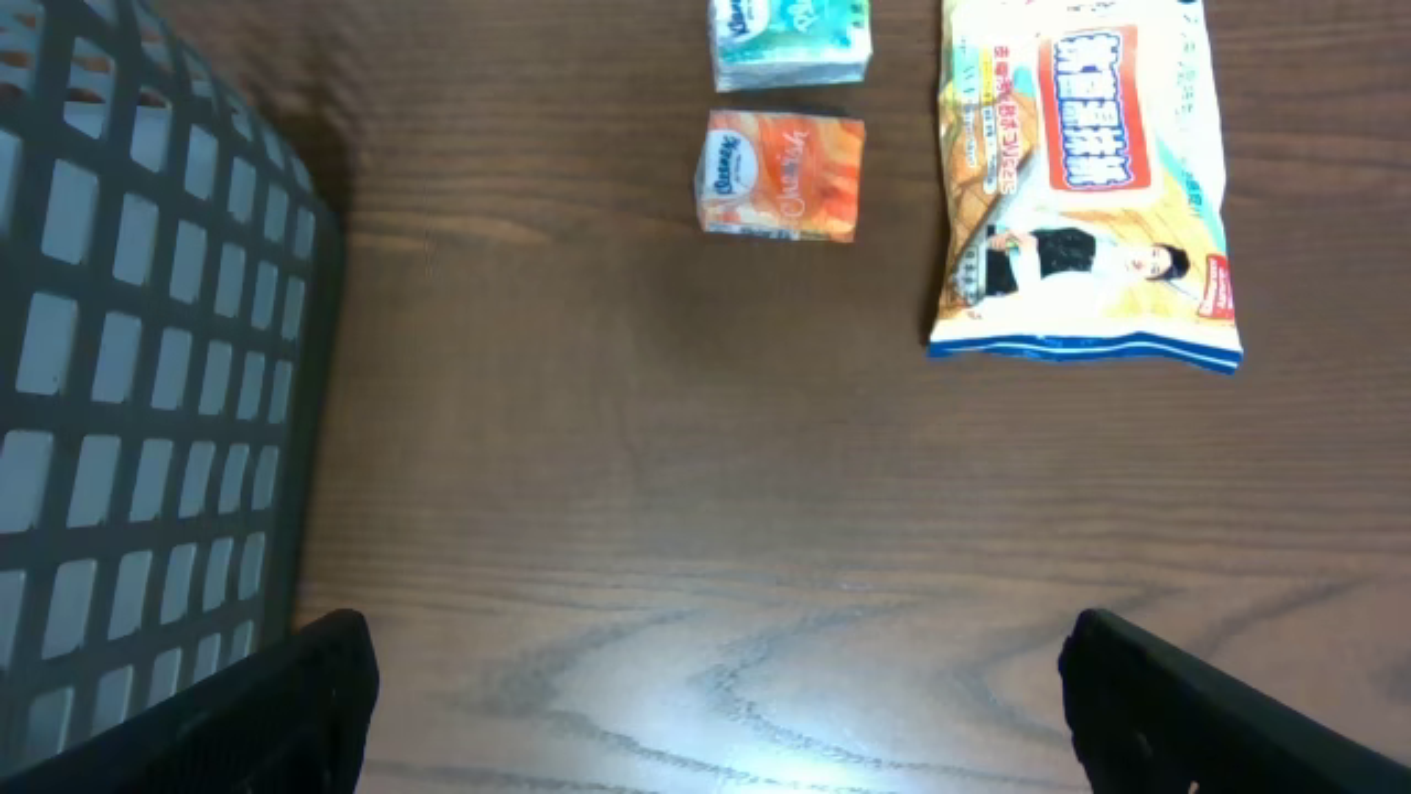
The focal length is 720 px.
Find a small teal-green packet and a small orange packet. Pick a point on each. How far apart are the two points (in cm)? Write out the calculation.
Small teal-green packet: pixel (788, 40), depth ≈ 33.3 cm
Small orange packet: pixel (785, 170), depth ≈ 32.7 cm
Offset in the image plane ≈ 6.3 cm
Depth offset = 33.3 − 32.7 = 0.6 cm
Straight-line distance = √(offset in the image plane² + depth offset²) = √(6.3² + 0.6²) = 6.3 cm
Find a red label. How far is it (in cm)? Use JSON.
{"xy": [1083, 179], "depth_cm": 30.9}
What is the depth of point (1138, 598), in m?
0.324
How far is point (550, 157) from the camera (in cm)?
36.2
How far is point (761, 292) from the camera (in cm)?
34.9
